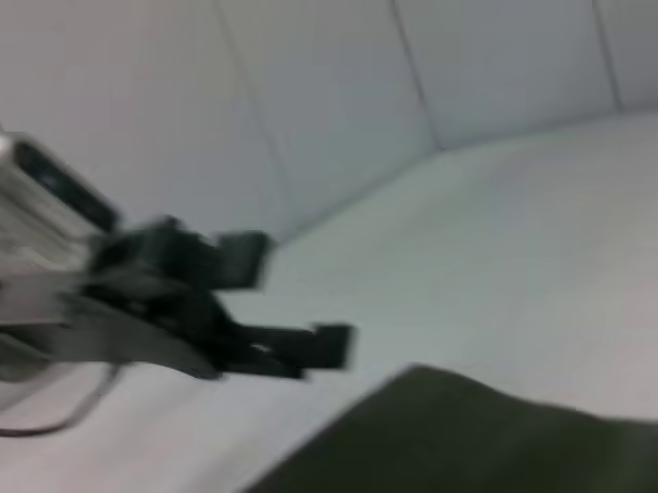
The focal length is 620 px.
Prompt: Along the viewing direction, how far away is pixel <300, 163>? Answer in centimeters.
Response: around 111.6 cm

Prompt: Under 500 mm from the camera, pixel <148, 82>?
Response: nope

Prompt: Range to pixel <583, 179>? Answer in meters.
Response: around 0.816 m

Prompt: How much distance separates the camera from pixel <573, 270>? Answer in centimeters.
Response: around 56.1 cm

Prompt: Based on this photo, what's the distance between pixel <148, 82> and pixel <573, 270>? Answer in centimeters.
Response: around 67.3 cm

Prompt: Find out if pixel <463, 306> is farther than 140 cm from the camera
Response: nope

